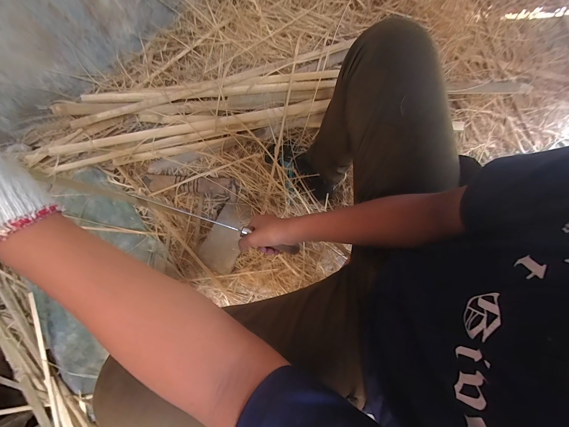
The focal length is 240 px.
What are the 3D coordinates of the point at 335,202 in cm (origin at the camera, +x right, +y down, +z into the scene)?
(15.5, -3.3, 73.3)

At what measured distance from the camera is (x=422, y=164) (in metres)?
0.38

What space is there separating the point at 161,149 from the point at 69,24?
0.36 metres

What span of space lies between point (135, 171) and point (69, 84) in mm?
341

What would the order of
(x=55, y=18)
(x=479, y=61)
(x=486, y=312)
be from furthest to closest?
(x=479, y=61)
(x=55, y=18)
(x=486, y=312)

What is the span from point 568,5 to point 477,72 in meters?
0.48

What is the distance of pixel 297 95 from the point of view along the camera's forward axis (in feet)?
2.18

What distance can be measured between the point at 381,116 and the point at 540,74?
3.049ft

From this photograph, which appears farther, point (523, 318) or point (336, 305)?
point (336, 305)

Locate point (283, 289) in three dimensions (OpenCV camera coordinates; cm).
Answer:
(-0.4, 23.0, 72.7)

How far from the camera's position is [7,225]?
0.17 meters

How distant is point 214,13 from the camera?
651mm

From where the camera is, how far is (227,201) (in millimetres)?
720

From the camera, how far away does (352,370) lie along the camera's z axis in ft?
1.06

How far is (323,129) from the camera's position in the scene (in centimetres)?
51.7

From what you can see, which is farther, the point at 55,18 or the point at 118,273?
the point at 55,18

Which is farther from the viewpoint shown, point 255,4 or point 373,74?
point 255,4

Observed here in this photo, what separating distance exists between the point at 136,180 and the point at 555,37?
1.51 meters

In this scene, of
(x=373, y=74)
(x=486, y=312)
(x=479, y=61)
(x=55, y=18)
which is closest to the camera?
(x=486, y=312)

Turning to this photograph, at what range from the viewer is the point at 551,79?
2.692 ft

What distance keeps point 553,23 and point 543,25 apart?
0.127ft

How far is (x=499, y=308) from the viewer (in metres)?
0.19

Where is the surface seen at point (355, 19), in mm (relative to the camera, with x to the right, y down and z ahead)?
(188, -516, 642)
